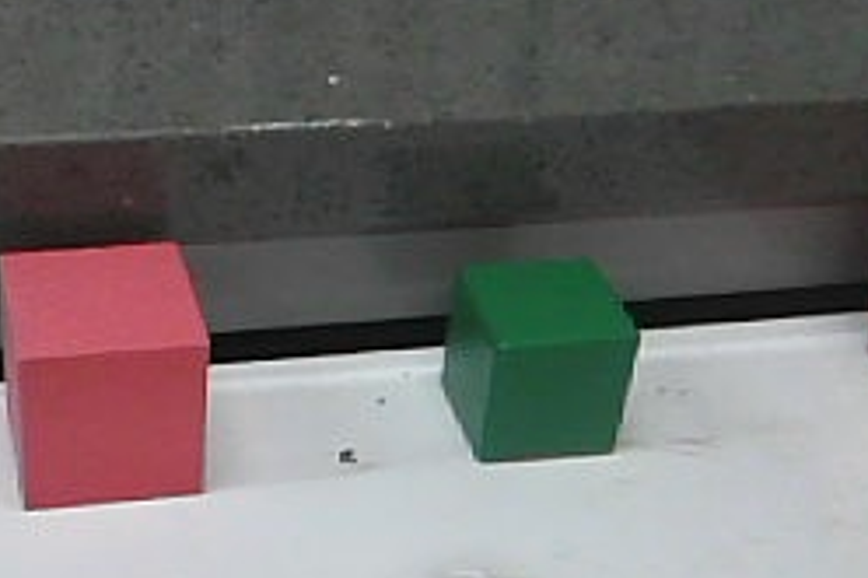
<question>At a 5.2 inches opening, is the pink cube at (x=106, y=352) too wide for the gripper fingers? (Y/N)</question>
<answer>N</answer>
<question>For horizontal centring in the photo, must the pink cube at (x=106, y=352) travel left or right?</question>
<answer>right</answer>
